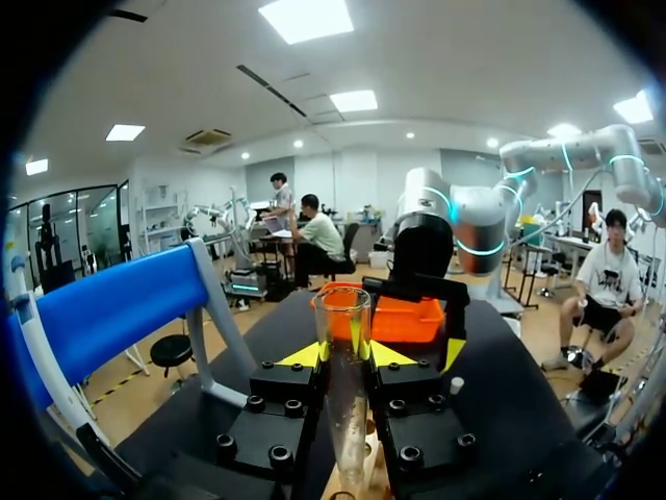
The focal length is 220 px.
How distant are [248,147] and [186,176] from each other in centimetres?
162.1

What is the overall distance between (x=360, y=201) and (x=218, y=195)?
3709mm

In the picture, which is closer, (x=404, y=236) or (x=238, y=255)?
(x=404, y=236)

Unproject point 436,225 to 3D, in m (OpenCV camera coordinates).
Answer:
(0.101, -0.039, 0.226)

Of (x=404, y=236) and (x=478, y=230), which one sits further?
(x=478, y=230)

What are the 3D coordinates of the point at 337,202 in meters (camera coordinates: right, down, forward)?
(-0.155, -1.424, 5.292)

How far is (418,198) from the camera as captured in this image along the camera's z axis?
0.33 m

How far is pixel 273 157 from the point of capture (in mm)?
5190

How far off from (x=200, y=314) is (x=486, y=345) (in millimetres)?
562

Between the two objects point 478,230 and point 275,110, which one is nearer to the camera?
point 478,230

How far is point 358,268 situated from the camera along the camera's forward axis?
3.79m

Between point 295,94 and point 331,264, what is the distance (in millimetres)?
2280

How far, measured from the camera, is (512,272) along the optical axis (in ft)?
10.35

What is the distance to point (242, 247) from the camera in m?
2.71

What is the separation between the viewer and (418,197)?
33.1 centimetres

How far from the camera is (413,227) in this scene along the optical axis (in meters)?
0.23

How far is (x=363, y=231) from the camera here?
153.97 inches

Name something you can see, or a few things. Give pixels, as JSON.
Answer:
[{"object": "test tube", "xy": [349, 411]}]
